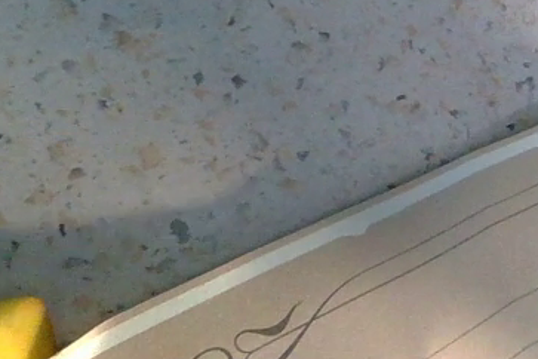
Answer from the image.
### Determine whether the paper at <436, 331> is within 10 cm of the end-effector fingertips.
yes

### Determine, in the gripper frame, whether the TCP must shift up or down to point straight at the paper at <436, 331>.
down

